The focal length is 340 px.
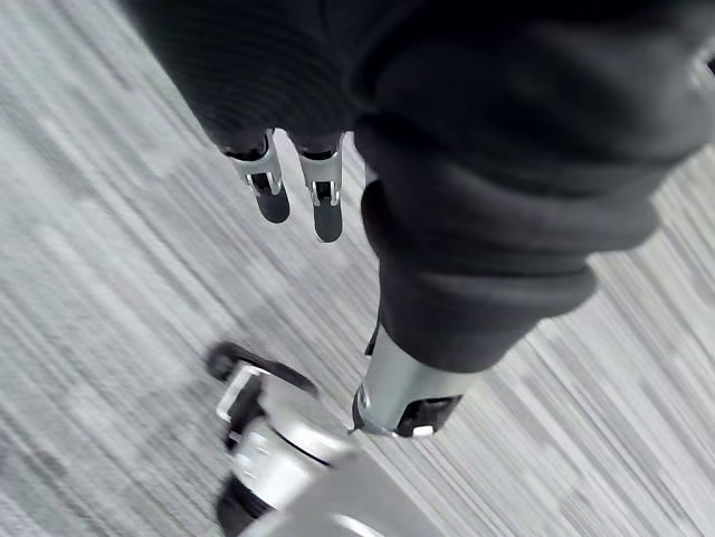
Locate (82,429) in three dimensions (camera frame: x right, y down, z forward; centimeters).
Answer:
(-42.9, 22.6, 50.8)

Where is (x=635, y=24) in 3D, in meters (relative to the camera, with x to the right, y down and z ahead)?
(0.038, -0.036, 0.048)

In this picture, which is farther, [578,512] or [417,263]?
[578,512]

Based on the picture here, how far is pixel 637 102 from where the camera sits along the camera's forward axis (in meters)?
0.052

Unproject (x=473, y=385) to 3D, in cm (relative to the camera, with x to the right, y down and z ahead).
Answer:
(20.7, 20.6, 65.5)

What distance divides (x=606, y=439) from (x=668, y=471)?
203 mm

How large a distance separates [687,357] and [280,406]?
0.960 meters

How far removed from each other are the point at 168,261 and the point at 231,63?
0.546 meters

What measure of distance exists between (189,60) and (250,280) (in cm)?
51.3

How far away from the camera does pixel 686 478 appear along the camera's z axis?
0.771 metres

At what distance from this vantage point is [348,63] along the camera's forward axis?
0.070m

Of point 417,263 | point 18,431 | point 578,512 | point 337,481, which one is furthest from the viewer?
point 578,512

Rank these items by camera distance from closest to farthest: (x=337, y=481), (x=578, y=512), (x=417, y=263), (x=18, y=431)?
(x=417, y=263) → (x=337, y=481) → (x=18, y=431) → (x=578, y=512)

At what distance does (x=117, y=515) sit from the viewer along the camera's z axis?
0.509 meters

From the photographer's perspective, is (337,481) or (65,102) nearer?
(337,481)

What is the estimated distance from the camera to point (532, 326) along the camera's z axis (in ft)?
0.316

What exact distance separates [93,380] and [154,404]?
9.5 centimetres

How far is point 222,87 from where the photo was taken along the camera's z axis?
0.088 meters

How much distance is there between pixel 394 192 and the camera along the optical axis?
0.077 meters

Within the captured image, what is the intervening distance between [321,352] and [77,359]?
36.7 cm

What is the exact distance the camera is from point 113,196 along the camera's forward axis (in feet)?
1.730

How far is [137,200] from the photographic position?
536 mm

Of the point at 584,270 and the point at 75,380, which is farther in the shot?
the point at 75,380
